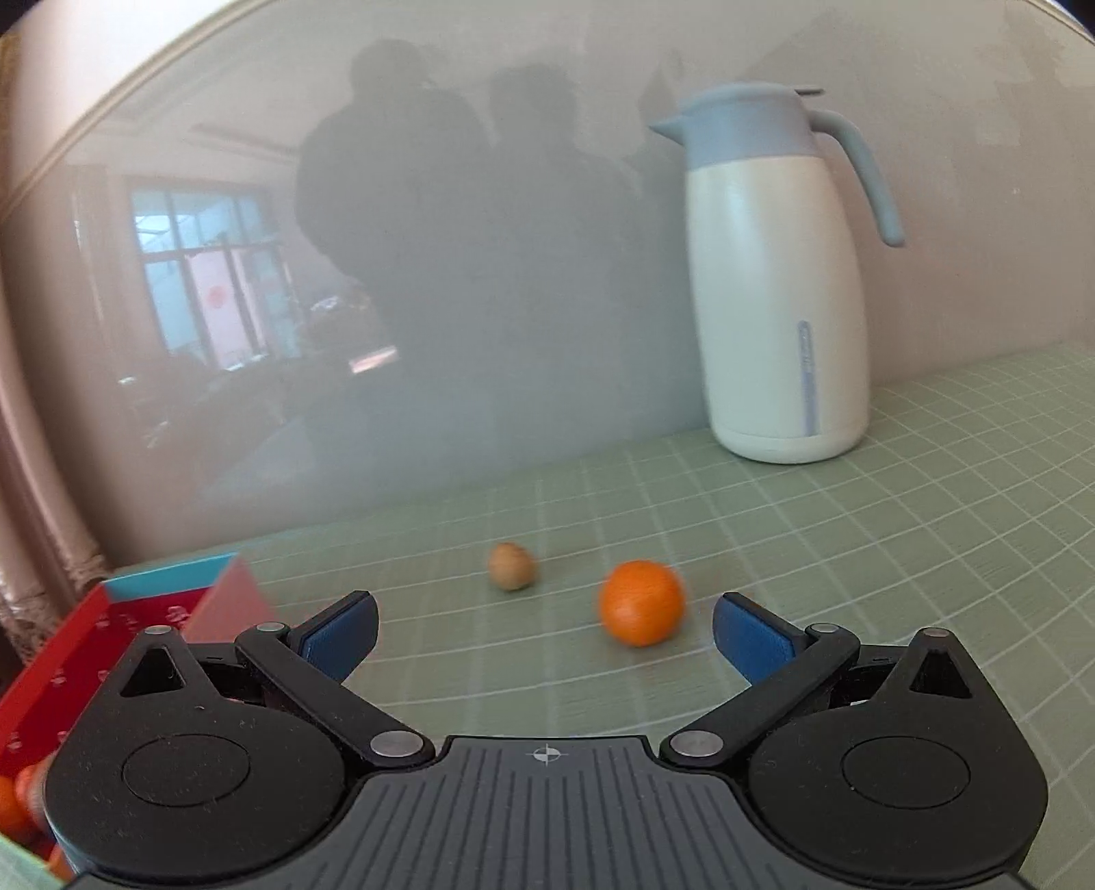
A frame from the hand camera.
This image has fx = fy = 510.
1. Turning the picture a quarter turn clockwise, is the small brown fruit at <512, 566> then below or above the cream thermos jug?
above
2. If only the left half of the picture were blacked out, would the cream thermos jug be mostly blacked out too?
no
